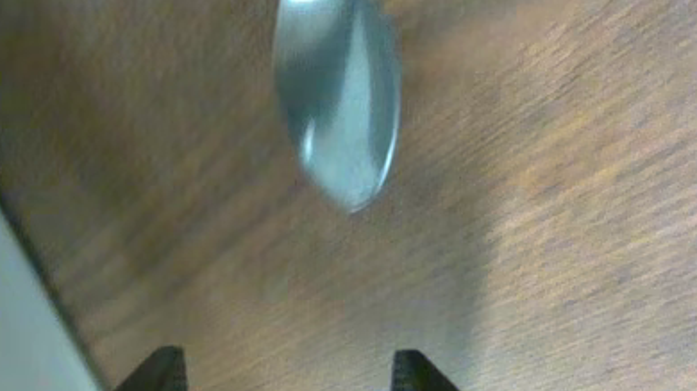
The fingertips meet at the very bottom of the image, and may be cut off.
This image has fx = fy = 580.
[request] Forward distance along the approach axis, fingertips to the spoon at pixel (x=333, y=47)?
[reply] 3.8cm.
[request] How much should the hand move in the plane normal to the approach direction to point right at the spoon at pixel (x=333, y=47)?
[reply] Right by 1.0cm, up by 4.5cm.
